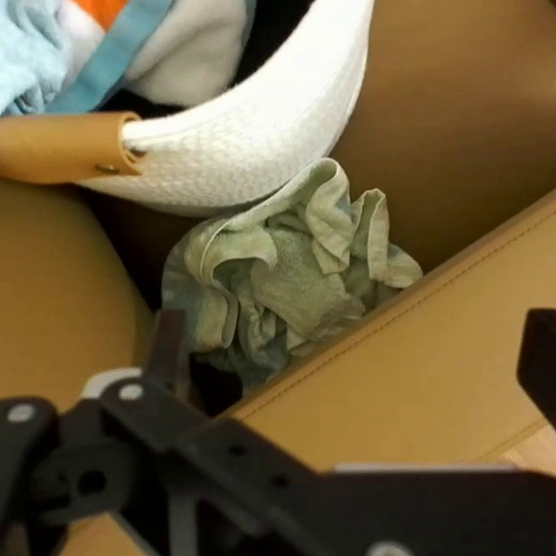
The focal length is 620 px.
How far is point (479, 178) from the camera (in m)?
0.601
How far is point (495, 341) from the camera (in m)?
0.355
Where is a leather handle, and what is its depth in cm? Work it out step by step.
Pixel: (62, 147)
Edge pixels: (63, 114), (66, 183)
Size in pixels = √((66 - 63)² + (183 - 114)²) = 69 px
True size ≈ 3.6 cm
Distance = focal length · true size / size in pixels = 620 · 3.6 / 69 = 32.3 cm
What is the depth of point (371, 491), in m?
0.089
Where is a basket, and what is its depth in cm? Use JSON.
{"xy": [280, 131], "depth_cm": 34.1}
